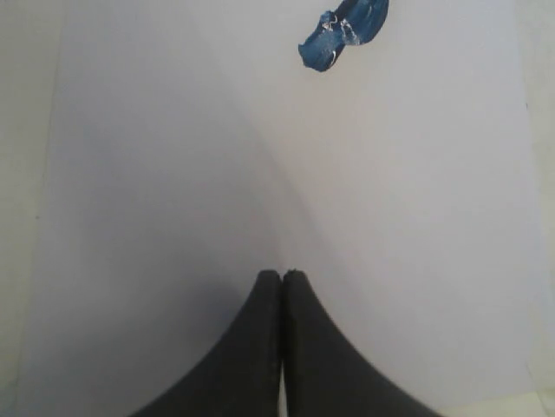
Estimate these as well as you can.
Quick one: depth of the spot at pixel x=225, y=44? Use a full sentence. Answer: Looking through the camera, the spot at pixel x=225, y=44 is about 155 mm away.
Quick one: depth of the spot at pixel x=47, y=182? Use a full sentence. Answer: Looking through the camera, the spot at pixel x=47, y=182 is about 117 mm away.
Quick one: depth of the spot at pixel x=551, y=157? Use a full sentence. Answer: Looking through the camera, the spot at pixel x=551, y=157 is about 235 mm away.
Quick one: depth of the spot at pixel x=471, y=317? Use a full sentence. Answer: Looking through the camera, the spot at pixel x=471, y=317 is about 180 mm away.
